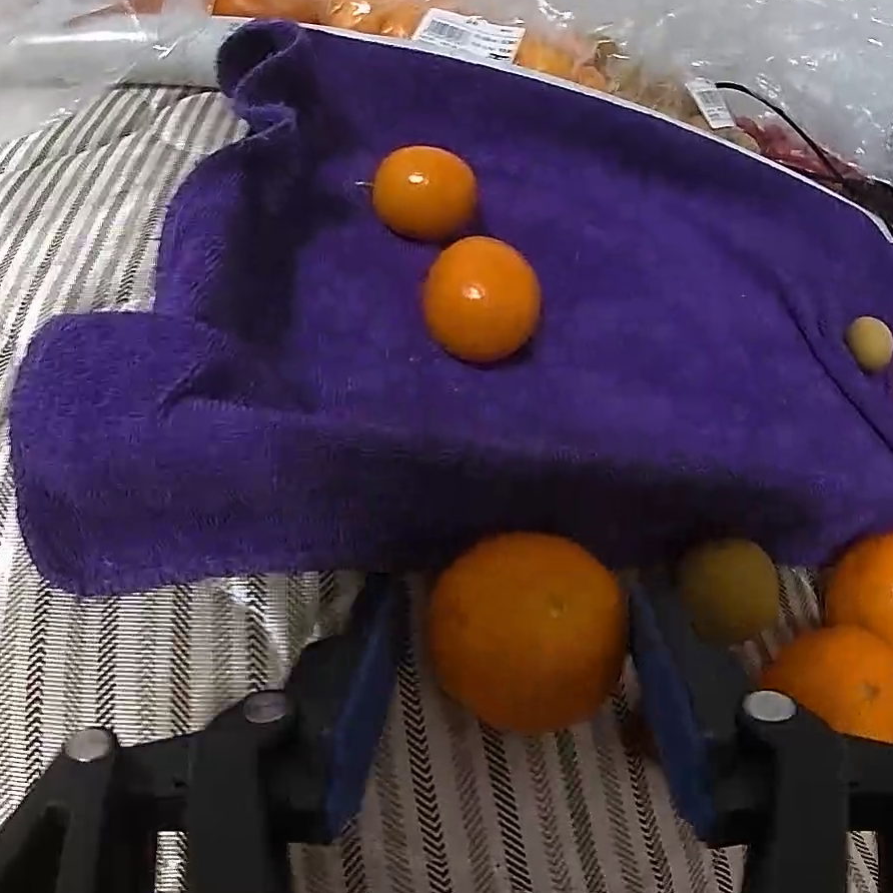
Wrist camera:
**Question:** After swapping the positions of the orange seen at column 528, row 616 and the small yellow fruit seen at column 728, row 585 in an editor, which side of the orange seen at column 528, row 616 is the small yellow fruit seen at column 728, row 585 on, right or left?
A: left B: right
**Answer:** A

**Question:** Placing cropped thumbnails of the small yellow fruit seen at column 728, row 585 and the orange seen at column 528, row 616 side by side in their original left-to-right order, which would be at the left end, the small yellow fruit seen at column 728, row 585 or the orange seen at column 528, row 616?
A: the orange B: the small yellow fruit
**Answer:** A

